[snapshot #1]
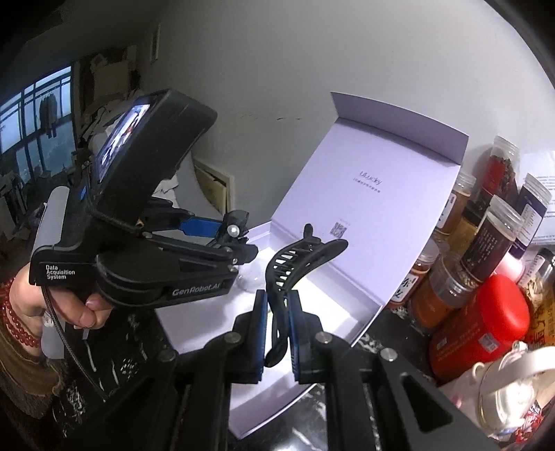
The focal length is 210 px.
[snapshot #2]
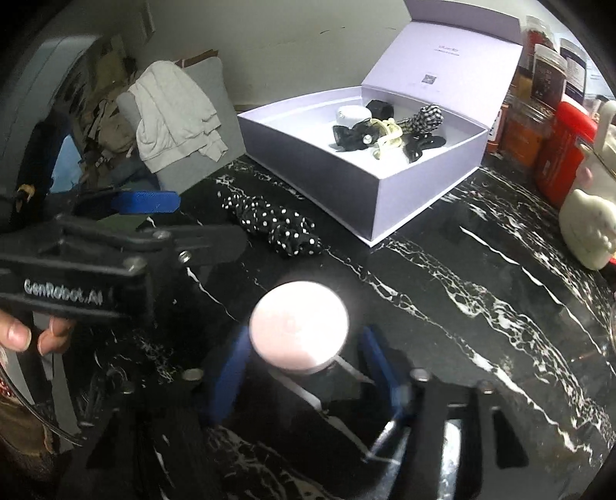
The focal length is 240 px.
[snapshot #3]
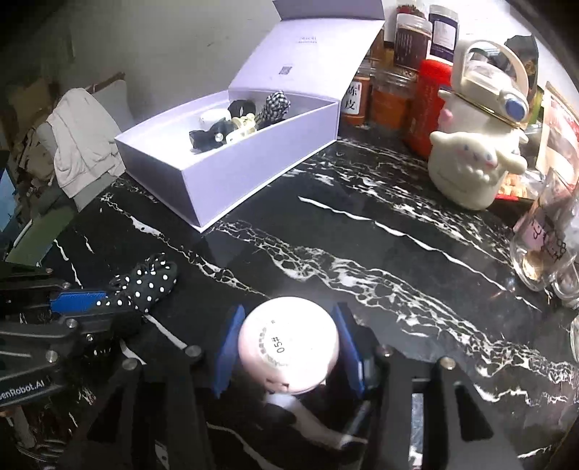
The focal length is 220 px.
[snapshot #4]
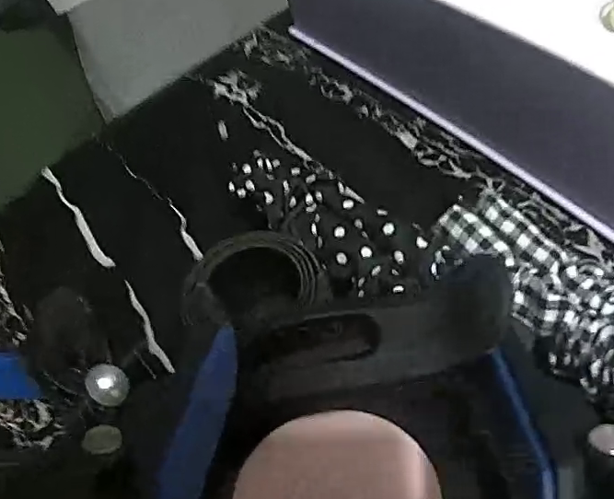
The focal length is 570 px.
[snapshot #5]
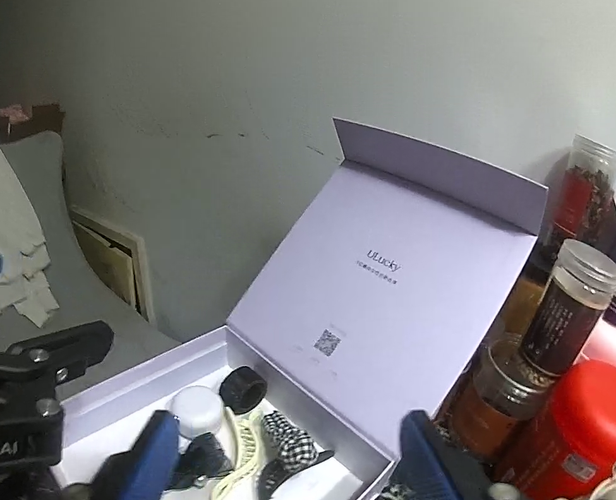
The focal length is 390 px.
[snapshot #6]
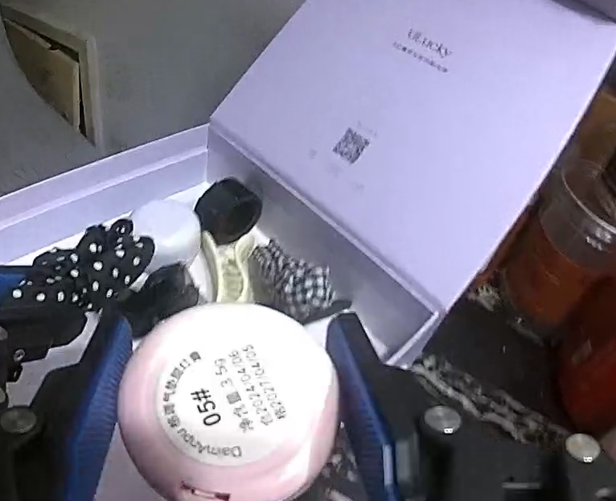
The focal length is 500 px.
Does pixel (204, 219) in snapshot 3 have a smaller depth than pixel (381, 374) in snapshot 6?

no

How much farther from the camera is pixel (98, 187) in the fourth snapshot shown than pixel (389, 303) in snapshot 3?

0.114 m

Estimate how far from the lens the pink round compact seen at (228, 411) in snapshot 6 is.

0.097 m

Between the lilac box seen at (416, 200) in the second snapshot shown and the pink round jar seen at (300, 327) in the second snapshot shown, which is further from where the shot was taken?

the lilac box

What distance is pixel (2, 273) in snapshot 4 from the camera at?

0.229 m

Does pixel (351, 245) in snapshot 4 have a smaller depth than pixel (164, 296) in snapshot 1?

no

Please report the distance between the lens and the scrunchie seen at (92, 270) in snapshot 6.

0.176 m

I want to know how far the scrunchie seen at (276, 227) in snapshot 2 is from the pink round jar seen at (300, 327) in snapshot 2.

0.077 m

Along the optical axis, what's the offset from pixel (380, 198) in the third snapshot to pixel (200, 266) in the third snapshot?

-0.048 m

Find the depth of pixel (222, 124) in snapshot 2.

0.757 m

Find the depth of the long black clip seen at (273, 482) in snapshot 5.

0.278 m

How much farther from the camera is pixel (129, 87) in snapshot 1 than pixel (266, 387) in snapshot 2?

1.317 m

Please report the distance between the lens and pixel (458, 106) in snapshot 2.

0.208 m

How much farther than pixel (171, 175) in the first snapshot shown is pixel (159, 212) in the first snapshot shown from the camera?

0.074 m

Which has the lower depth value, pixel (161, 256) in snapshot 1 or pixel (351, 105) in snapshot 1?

pixel (161, 256) in snapshot 1

